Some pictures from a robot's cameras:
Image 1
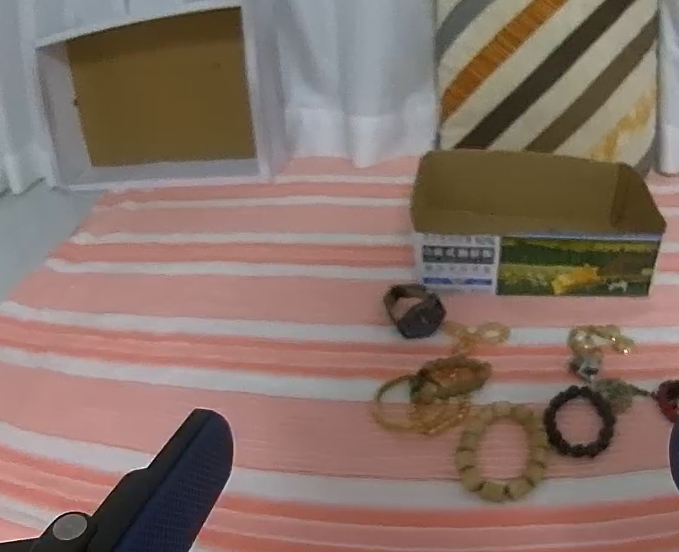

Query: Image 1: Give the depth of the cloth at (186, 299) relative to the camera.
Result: 60.4 centimetres
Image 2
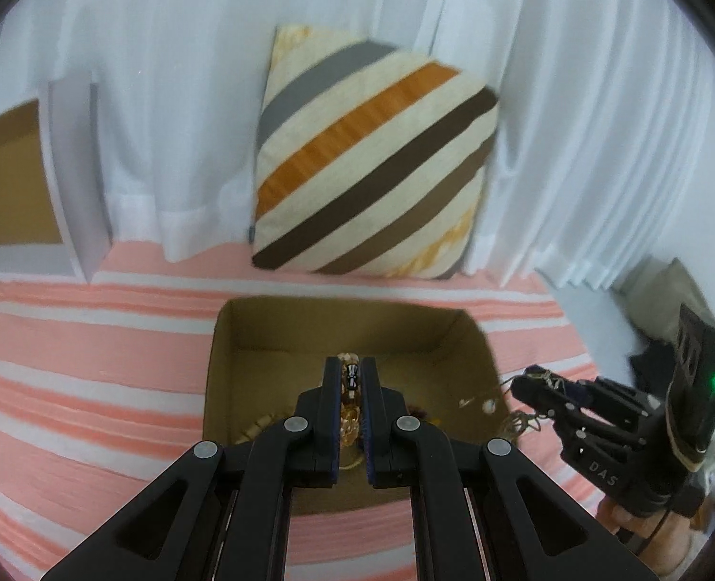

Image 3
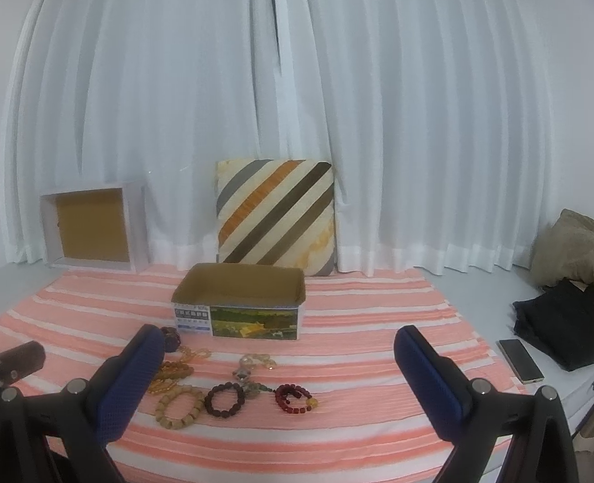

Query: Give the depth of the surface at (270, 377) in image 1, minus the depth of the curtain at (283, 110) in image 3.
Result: -37.6 centimetres
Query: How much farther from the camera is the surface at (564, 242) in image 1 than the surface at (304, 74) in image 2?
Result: 19.9 centimetres
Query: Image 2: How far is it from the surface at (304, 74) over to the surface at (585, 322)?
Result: 86.0 centimetres
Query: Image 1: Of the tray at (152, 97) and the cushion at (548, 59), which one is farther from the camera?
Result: the tray
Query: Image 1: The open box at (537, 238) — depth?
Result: 50.1 centimetres
